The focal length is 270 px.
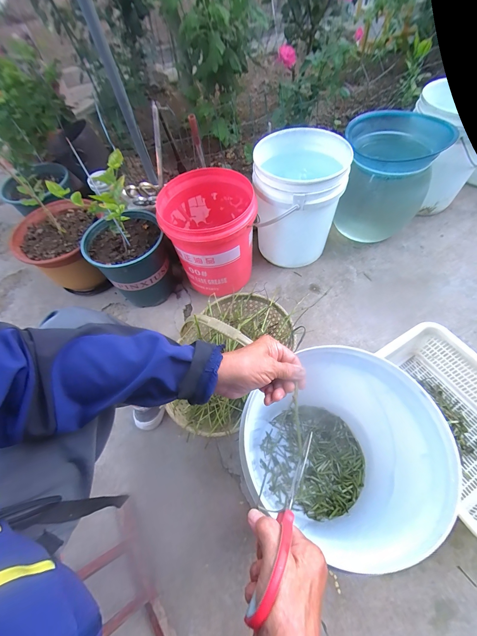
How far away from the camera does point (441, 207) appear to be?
113.1cm

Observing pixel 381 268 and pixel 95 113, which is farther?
pixel 95 113

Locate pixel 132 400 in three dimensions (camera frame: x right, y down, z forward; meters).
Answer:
(-0.138, 0.107, 0.351)

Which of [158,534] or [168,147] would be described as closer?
[158,534]

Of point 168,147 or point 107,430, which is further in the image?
point 168,147

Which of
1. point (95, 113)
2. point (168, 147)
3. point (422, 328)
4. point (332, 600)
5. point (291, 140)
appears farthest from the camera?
point (95, 113)

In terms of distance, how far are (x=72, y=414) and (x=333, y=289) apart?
916mm

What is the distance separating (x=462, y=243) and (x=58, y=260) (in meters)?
1.516

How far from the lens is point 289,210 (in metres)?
0.828

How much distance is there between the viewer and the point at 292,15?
109.9cm

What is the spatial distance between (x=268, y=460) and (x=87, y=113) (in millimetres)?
2152

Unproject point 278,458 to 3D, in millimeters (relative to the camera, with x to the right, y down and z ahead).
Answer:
(106, 371, 714)

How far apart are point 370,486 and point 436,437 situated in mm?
287

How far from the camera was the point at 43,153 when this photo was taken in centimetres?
123.1

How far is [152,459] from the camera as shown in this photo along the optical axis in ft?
2.501

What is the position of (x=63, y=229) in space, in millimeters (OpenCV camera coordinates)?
(-644, -326, 994)

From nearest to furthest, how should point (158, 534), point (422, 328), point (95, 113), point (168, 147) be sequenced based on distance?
point (158, 534), point (422, 328), point (168, 147), point (95, 113)

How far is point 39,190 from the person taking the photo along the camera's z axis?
3.360 ft

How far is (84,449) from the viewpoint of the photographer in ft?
1.253

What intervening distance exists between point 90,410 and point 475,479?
0.874 metres

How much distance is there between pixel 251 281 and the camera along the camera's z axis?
42.29 inches

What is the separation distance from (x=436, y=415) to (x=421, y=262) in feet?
2.765

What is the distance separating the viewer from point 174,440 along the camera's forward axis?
779 millimetres
